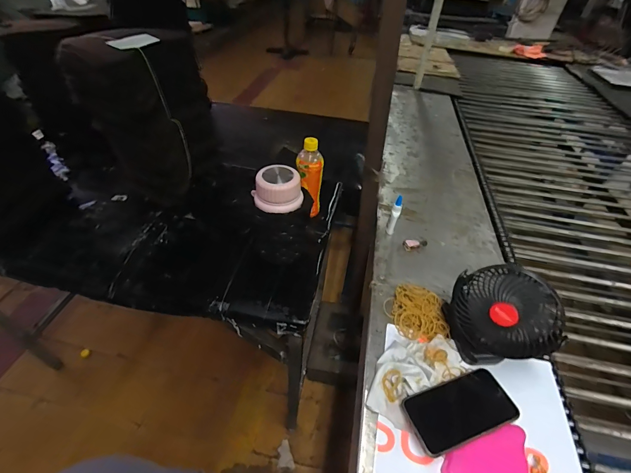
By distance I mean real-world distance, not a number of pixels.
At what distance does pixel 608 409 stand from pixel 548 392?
1.09 m

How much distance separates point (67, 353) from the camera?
3.792ft

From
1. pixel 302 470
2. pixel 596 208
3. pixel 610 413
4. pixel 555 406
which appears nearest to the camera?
pixel 555 406

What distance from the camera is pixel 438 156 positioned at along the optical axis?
3.378 feet

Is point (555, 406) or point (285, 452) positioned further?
point (285, 452)

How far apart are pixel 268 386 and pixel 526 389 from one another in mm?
934

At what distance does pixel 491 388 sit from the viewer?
497 mm

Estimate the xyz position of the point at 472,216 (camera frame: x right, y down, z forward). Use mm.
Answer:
(412, -53, 824)

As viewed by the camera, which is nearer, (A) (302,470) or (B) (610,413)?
(A) (302,470)

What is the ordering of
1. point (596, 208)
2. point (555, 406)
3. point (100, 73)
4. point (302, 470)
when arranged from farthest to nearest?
point (596, 208) > point (302, 470) > point (100, 73) > point (555, 406)

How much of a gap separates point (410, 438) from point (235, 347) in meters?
0.99

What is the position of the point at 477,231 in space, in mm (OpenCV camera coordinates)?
(407, -13, 786)

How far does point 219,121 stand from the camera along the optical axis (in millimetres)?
1105

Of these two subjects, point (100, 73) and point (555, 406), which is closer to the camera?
point (555, 406)

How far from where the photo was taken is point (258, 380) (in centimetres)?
123.7

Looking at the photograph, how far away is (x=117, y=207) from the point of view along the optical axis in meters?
0.79

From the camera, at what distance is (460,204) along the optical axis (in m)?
0.85

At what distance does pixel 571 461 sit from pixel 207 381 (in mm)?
1112

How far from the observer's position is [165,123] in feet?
2.37

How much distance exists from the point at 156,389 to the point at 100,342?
0.31 m

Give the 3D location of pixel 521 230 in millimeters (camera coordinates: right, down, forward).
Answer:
(1145, -31, 1744)

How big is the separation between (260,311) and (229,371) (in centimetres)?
79.3

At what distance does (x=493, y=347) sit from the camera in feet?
1.67
